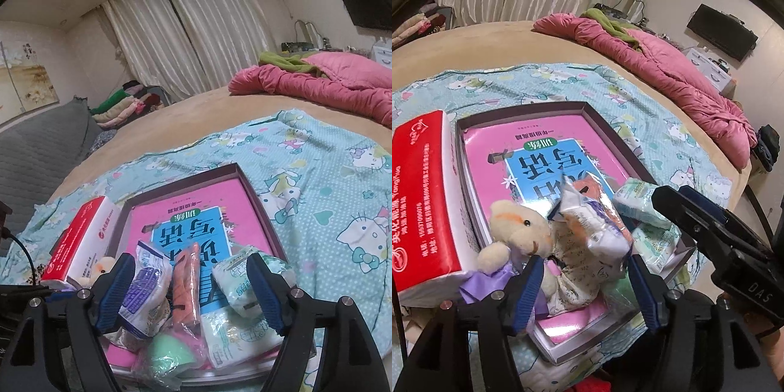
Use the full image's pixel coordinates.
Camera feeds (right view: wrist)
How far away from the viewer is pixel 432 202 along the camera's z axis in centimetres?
9.2

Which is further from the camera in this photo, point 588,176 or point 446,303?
point 588,176

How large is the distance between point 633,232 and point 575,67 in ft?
1.76

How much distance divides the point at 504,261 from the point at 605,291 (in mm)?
97

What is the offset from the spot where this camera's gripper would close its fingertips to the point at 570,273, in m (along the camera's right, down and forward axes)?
(-0.015, 0.024, 0.027)

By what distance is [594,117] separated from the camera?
305 millimetres

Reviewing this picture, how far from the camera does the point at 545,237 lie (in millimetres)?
127

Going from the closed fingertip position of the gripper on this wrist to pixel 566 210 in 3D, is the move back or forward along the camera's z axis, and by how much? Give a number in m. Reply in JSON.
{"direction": "forward", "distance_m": 0.020}

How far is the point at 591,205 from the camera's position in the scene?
0.491ft

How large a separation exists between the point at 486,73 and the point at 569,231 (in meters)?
0.45

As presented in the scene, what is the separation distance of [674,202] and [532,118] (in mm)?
255

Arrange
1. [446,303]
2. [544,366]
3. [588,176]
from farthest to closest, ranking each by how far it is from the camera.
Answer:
1. [588,176]
2. [544,366]
3. [446,303]

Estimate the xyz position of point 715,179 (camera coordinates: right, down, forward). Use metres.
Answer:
(0.322, -0.049, 0.386)

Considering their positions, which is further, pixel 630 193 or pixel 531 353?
pixel 630 193

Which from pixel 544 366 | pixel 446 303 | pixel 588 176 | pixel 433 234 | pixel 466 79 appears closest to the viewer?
pixel 446 303

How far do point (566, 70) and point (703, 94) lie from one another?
0.60m

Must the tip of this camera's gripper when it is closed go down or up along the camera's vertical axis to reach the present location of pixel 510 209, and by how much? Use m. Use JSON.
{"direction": "up", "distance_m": 0.036}

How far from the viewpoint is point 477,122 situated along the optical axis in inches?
8.61

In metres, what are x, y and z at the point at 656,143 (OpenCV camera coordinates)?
(0.143, -0.111, 0.359)

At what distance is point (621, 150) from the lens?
0.930 feet

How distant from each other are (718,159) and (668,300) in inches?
22.91

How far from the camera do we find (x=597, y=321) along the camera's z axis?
0.15m

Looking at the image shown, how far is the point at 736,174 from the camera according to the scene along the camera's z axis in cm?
51.0

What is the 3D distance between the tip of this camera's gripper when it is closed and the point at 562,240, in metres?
0.05

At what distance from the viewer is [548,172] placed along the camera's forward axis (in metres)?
0.23

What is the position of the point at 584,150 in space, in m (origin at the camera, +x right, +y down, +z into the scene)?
(-0.005, -0.070, 0.277)

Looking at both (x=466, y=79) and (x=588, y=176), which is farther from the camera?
(x=466, y=79)
